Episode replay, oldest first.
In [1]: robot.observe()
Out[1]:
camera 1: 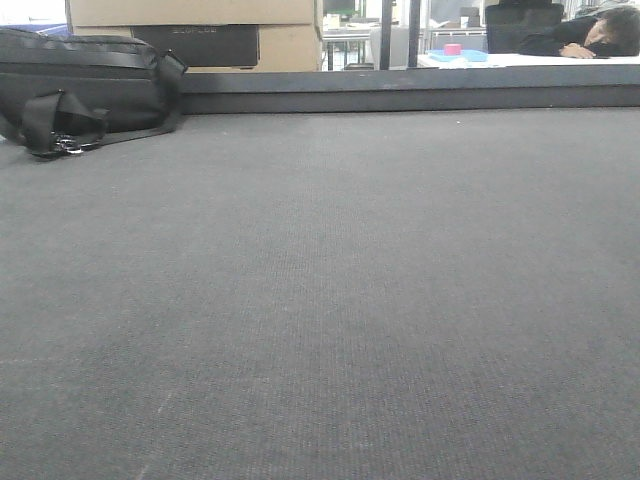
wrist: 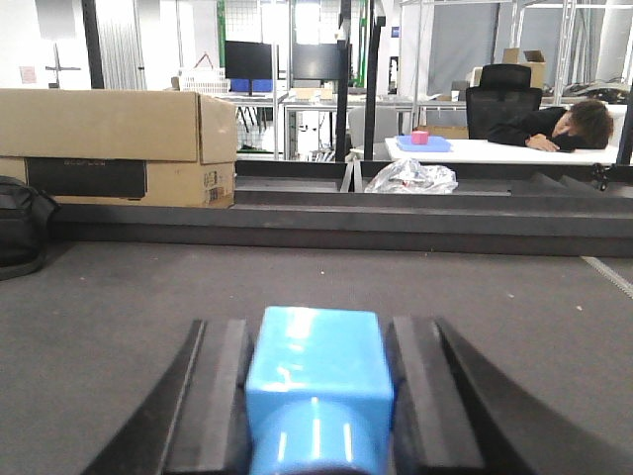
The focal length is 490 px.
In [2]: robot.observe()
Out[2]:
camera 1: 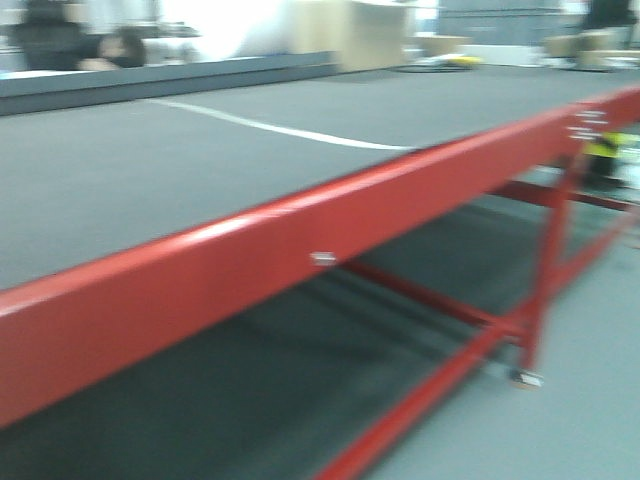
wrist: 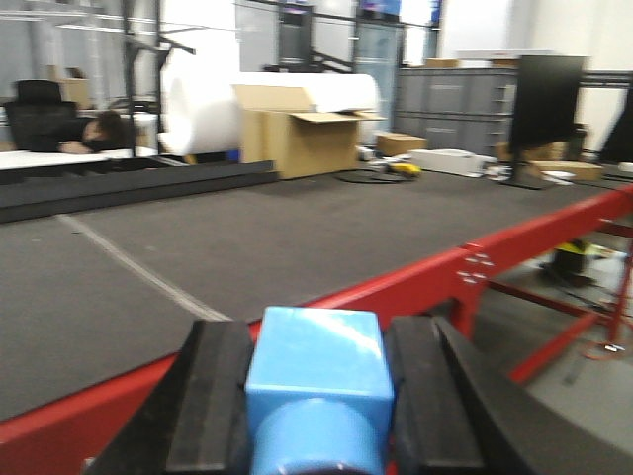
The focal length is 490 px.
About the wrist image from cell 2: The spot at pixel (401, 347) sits 102 mm from the camera.
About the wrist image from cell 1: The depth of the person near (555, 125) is 2267 mm.
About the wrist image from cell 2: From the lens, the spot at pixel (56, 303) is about 787 mm away.
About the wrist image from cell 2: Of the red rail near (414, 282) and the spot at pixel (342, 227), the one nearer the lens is the red rail near (414, 282).
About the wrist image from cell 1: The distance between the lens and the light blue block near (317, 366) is 93 mm.
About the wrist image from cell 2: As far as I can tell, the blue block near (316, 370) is 97 mm from the camera.
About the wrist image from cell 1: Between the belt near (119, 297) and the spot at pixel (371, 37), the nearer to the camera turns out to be the belt near (119, 297).
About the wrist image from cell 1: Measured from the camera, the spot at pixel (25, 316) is 694 mm away.
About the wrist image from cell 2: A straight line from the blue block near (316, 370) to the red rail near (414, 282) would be 935 mm long.
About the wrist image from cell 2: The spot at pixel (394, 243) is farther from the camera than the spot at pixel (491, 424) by 1007 mm.
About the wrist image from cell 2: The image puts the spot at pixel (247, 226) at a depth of 1171 mm.
